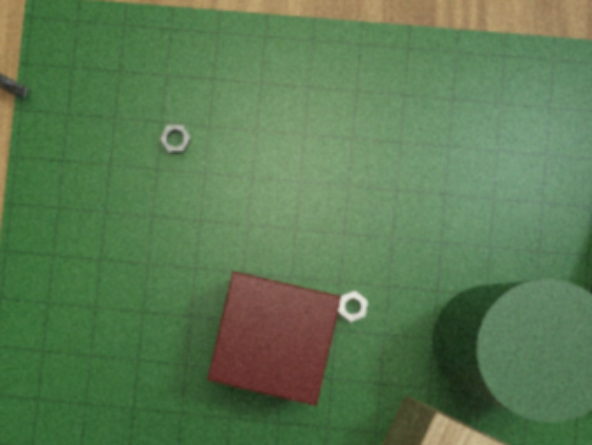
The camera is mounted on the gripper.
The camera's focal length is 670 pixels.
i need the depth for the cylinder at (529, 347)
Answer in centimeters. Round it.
It's roughly 20 cm from the lens.
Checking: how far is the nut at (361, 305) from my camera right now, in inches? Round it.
I'd say 10 in.
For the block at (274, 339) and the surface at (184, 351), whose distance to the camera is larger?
The surface at (184, 351) lies farther out.
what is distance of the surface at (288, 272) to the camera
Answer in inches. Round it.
Close to 10 in.
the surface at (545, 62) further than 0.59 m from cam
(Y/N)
N.
